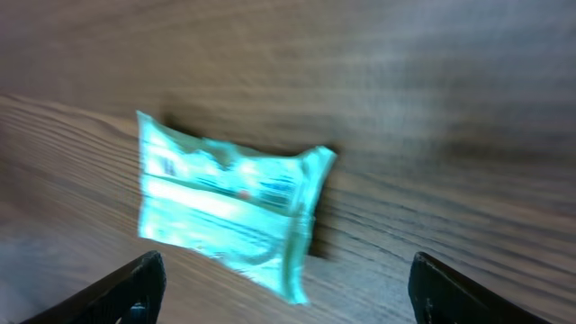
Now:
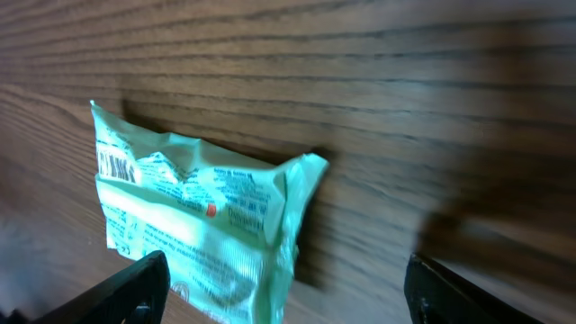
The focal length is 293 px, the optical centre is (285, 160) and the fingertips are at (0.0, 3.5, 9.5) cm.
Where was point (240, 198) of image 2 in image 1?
[268, 182]
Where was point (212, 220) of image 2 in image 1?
[246, 200]
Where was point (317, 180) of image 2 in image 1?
[328, 167]
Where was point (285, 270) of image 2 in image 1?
[304, 235]
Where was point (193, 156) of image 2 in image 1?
[229, 154]
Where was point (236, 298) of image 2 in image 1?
[267, 255]
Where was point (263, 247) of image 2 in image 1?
[288, 216]
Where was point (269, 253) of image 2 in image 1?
[293, 221]
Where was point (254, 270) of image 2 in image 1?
[281, 233]
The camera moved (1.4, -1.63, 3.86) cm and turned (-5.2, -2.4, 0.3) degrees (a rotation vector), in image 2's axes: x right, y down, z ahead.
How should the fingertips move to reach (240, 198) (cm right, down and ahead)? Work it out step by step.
Same point in image 1: (268, 182)
Lens distortion: small
With the camera's turn undone = (268, 182) rotated by (5.2, 2.4, -0.3) degrees = (280, 155)
Shift in y = 155 - 198 = -43 px
Pixels from centre = 155 - 160 = -5 px
Depth = (focal length * move down - pixels from centre * move ahead) / shift = (293 * (-1.63) - (-5) * 3.86) / (-43) = (-477.59 - (-19.3)) / (-43) = -458.29 / (-43) = 10.7 cm
Right of the camera = (x - centre x) * depth / focal length = (240 - 285) * 10.7 / 293 = -1.6 cm
Down from the camera = (y - centre y) * depth / focal length = (198 - 160) * 10.7 / 293 = 1.4 cm
From the fingertips = (right, down, depth) - fingertips = (-1.6, 1.4, 10.7) - (0.0, 3.5, 9.5) = (-1.6, -2.1, 1.2) cm
Between the fingers? no
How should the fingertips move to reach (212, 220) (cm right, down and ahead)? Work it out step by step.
Same point in image 1: (246, 200)
Lens distortion: small
With the camera's turn undone = (246, 200) rotated by (5.2, 2.4, -0.3) degrees = (259, 173)
Shift in x = 259 - 212 = 47 px
Pixels from centre = 259 - 285 = -26 px
Depth = (focal length * move right - pixels from centre * move ahead) / shift = (293 * 1.4 - (-26) * 3.86) / 47 = (410.2 - (-100.36)) / 47 = 510.56 / 47 = 10.9 cm
Right of the camera = (x - centre x) * depth / focal length = (212 - 285) * 10.9 / 293 = -2.7 cm
Down from the camera = (y - centre y) * depth / focal length = (220 - 160) * 10.9 / 293 = 2.2 cm
From the fingertips = (right, down, depth) - fingertips = (-2.7, 2.2, 10.9) - (0.0, 3.5, 9.5) = (-2.7, -1.3, 1.4) cm
Between the fingers? no
